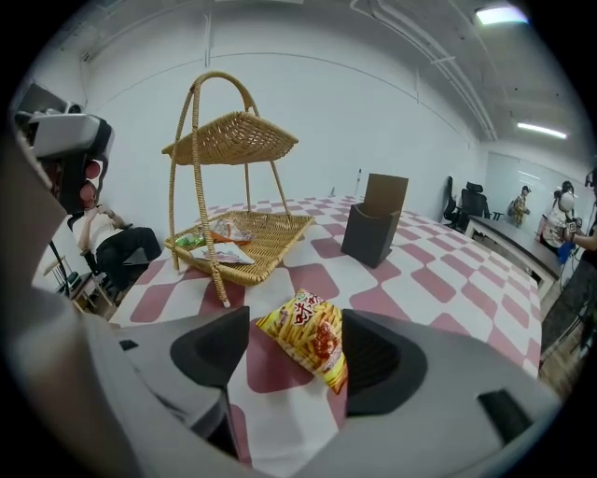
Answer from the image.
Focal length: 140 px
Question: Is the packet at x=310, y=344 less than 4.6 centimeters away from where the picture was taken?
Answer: no

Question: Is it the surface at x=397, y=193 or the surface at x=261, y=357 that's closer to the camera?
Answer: the surface at x=261, y=357

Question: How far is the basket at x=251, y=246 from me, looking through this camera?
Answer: ~27.2 centimeters

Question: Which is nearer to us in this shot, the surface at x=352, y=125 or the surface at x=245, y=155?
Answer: the surface at x=245, y=155

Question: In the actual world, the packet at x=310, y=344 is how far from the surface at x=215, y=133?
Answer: ~22.6 centimeters

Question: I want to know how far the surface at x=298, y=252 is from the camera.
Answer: ~29.0 centimeters

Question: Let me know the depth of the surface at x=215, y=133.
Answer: ~12.0 centimeters

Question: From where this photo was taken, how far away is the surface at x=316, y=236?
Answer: ~35.4 centimeters

